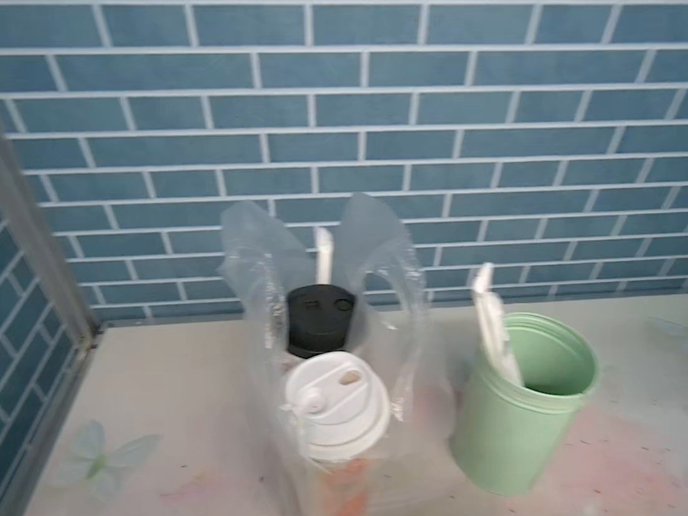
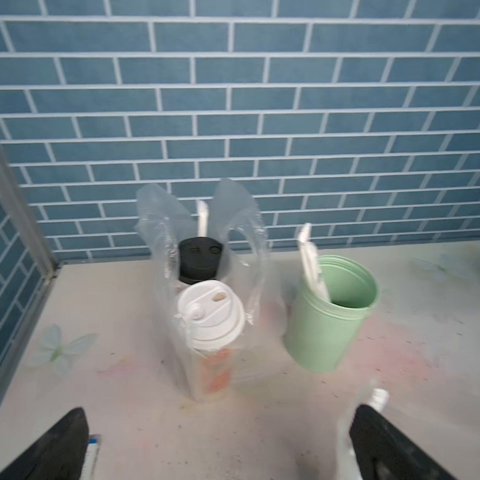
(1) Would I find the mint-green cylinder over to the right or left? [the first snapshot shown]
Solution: right
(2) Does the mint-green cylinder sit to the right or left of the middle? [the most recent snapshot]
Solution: right
